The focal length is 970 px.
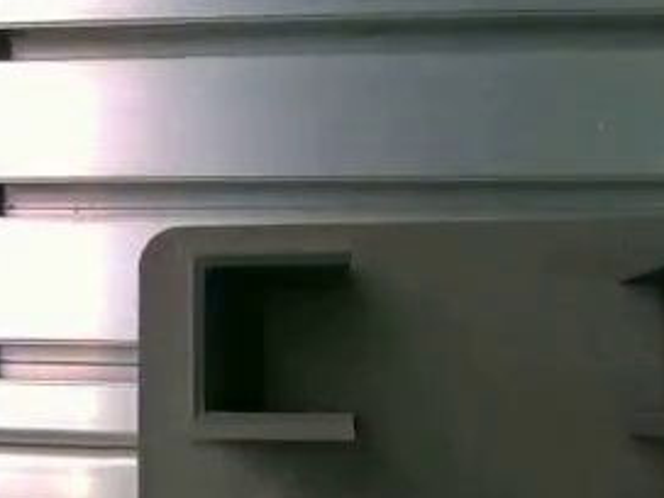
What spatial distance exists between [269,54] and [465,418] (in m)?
0.094

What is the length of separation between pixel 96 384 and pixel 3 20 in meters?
0.089

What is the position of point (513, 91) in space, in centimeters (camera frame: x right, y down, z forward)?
(4.1, -3.6, 23.1)

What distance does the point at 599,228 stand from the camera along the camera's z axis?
0.738 feet

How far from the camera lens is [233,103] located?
224mm

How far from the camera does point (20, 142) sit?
21.9 centimetres

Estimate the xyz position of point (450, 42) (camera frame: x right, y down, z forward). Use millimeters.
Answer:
(27, -47, 231)

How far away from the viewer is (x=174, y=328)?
0.202m

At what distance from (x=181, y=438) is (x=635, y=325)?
0.339ft

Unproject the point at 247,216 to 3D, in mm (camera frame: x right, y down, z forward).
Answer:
(-20, -8, 225)

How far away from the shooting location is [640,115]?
0.769ft

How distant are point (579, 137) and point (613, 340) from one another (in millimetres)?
47

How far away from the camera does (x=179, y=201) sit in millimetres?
223

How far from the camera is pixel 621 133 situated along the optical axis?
0.233 meters

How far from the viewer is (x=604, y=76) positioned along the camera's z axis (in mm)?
234

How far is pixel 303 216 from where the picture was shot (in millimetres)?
222

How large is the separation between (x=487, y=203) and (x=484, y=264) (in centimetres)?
1.5

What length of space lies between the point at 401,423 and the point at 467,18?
0.309 feet
